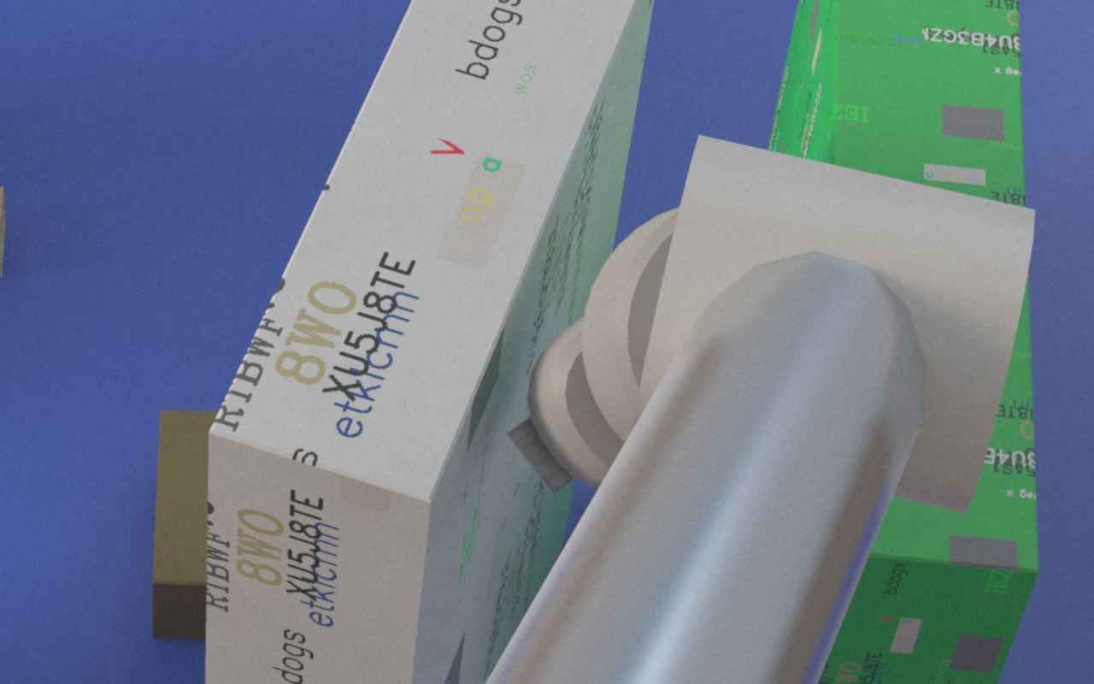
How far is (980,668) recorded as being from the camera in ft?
3.309

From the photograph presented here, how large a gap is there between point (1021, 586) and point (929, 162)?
0.150m

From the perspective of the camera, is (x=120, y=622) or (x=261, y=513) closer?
(x=261, y=513)

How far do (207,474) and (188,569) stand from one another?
0.039 m

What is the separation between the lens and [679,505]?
23.11 inches

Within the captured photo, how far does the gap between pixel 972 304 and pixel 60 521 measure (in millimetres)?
556

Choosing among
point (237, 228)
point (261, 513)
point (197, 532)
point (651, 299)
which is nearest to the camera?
point (651, 299)

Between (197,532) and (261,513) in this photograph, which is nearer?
(261,513)

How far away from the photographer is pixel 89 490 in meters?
1.187

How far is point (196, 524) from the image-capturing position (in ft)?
3.737

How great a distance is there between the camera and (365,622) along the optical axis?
87.9 cm

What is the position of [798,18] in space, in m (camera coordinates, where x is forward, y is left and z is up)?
(1.201, -0.089, 0.114)

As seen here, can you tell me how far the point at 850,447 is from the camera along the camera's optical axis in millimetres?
632

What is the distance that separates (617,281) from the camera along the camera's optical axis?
0.796 m

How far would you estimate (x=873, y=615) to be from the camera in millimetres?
989

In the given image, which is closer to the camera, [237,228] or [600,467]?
[600,467]

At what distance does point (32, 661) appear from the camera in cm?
114.4

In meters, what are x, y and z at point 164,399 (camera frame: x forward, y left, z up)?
(1.212, 0.136, -0.021)

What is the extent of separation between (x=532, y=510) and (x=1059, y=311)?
11.71 inches

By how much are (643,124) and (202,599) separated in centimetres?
28.7

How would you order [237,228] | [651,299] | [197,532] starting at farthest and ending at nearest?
[237,228] → [197,532] → [651,299]

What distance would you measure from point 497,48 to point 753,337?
0.279m

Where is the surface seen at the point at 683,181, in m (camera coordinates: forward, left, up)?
(1.294, -0.052, 0.061)
